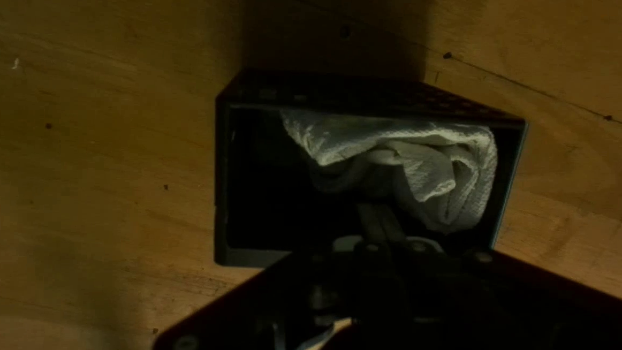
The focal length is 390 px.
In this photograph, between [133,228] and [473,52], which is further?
[133,228]

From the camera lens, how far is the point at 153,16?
265 millimetres

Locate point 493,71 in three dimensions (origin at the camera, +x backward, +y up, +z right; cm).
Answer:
(-29.7, 7.7, 13.7)

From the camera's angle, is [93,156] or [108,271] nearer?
[93,156]

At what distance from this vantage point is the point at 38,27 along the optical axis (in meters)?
0.26

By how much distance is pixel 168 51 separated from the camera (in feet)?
0.90

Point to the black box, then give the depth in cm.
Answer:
(221, 184), 16.7 cm

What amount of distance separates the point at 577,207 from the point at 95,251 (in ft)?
1.35

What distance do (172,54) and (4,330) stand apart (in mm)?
293

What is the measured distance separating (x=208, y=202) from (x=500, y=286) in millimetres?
245

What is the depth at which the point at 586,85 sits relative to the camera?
30.7 centimetres

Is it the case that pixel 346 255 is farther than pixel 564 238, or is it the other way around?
pixel 564 238

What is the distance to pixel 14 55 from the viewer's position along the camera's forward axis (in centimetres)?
26.6

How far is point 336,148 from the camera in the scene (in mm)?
172

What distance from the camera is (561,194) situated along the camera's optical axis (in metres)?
0.34

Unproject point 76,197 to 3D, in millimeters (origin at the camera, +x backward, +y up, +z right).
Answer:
(-305, -17, -184)

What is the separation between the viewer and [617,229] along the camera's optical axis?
357 millimetres

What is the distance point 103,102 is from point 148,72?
4.0 cm
